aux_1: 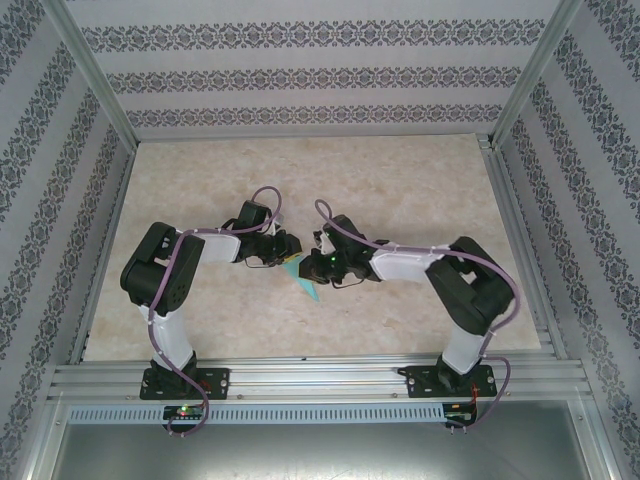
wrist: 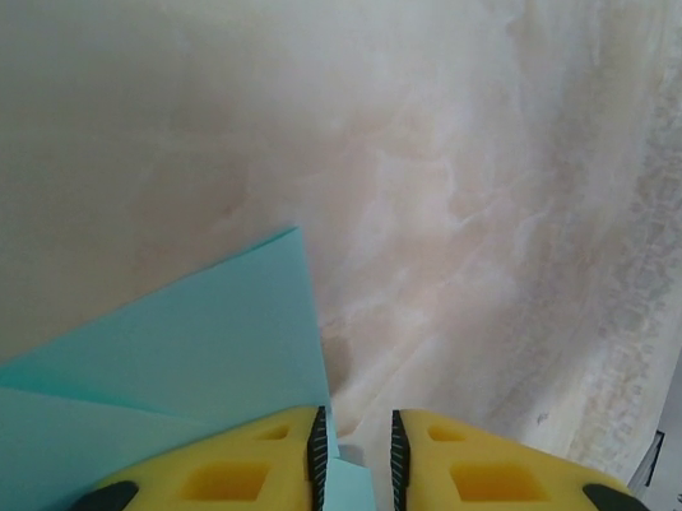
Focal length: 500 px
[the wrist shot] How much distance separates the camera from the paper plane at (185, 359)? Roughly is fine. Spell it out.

seven centimetres

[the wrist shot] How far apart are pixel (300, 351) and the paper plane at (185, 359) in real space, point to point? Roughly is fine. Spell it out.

two centimetres

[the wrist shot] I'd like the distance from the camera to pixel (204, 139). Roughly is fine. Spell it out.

seven centimetres

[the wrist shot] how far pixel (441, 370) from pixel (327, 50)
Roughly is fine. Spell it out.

nine centimetres

